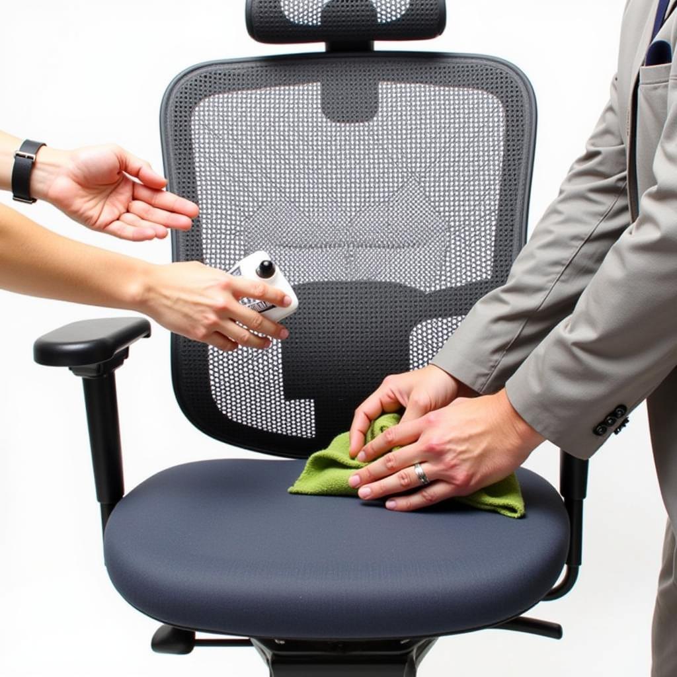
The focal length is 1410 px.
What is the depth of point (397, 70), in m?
1.72
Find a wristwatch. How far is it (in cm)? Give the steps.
Location: (24, 170)
Endpoints: (20, 201), (29, 139)
Size in the image = √((29 - 20)² + (201 - 139)²) = 63 px
Real size ≈ 7.6 cm
Depth = focal length · real size / size in the image = 1410 · 7.6 / 63 = 170.1 cm
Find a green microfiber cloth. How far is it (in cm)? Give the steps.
Location: (343, 467)
Endpoints: (307, 462), (522, 499)
Size in the image = √((522 - 307)² + (499 - 462)²) = 218 px
Real size ≈ 23.7 cm
Depth = focal length · real size / size in the image = 1410 · 23.7 / 218 = 153.3 cm
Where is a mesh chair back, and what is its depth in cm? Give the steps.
Location: (345, 220)
Endpoints: (221, 439), (438, 55)
Size in the image = √((438 - 221)² + (439 - 55)²) = 441 px
Real size ≈ 53.5 cm
Depth = focal length · real size / size in the image = 1410 · 53.5 / 441 = 171.1 cm
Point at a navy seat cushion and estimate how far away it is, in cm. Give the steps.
Location: (324, 558)
Endpoints: (108, 544), (561, 568)
Size in the image = √((561 - 108)² + (568 - 544)²) = 454 px
Real size ≈ 44.1 cm
Depth = focal length · real size / size in the image = 1410 · 44.1 / 454 = 137.0 cm
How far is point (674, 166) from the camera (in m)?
1.34
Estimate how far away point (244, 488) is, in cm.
156.4
